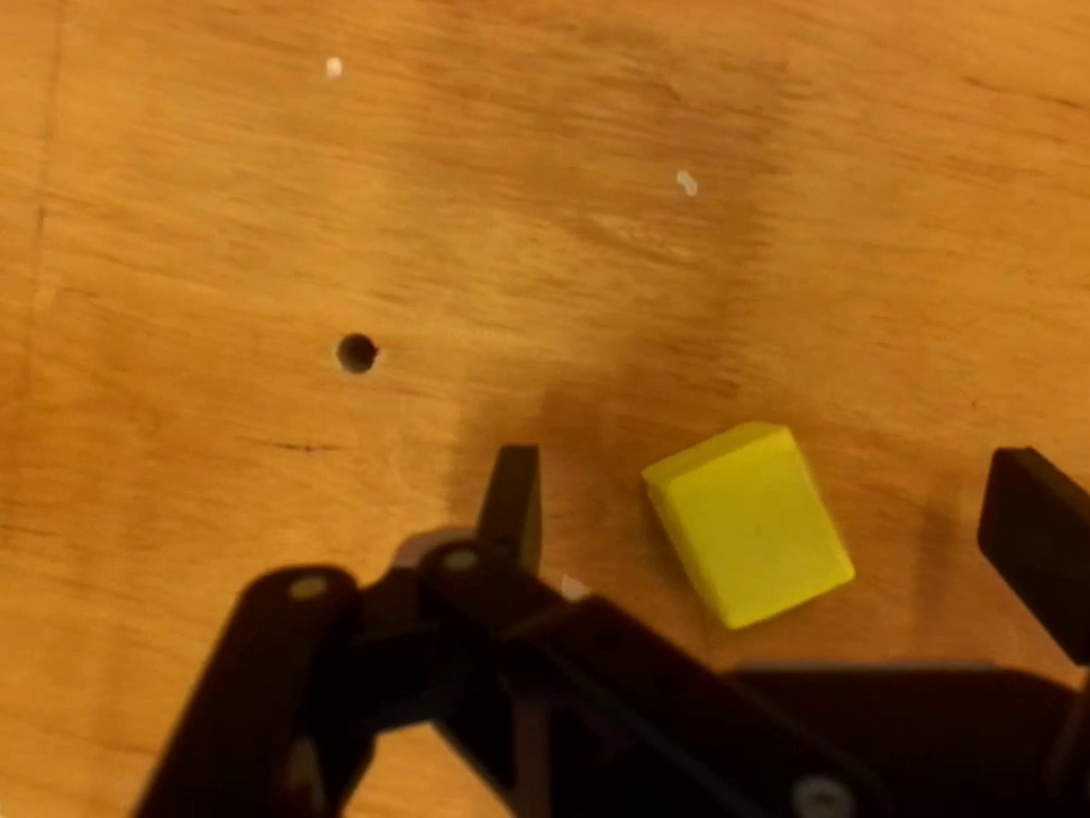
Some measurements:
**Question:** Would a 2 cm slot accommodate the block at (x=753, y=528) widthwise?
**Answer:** Nope

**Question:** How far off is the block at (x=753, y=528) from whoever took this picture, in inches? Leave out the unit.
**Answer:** 6.6

